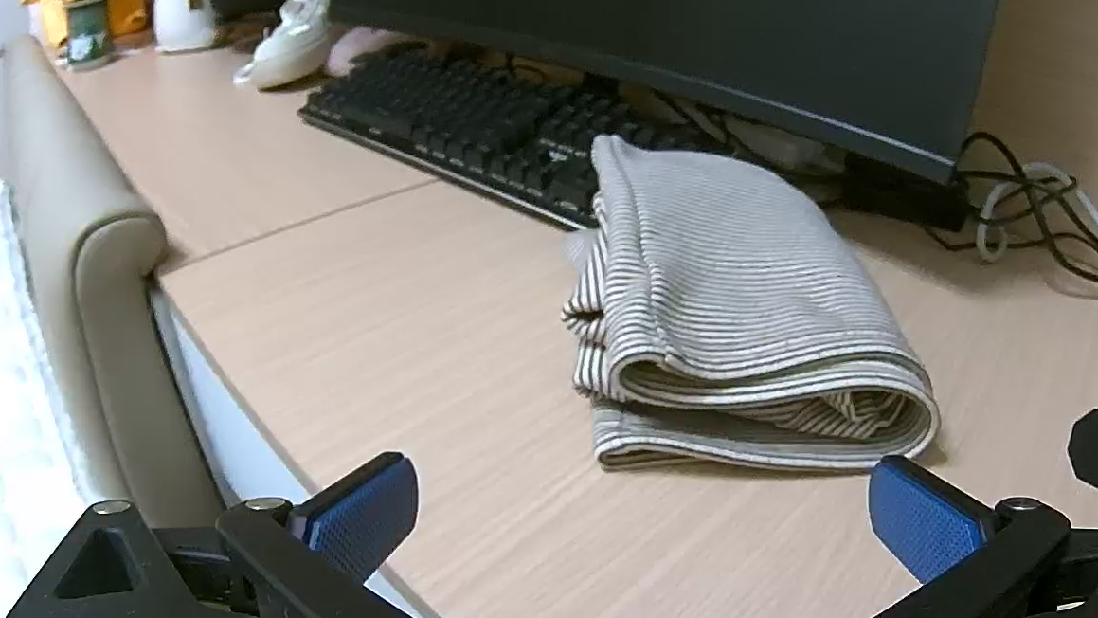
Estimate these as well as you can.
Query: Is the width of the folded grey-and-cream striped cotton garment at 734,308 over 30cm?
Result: no
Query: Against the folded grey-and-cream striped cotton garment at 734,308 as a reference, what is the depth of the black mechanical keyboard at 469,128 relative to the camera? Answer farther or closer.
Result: farther
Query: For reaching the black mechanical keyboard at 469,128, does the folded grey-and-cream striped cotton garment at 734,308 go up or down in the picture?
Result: up
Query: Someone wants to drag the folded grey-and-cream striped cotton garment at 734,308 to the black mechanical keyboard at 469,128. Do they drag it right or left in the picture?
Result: left
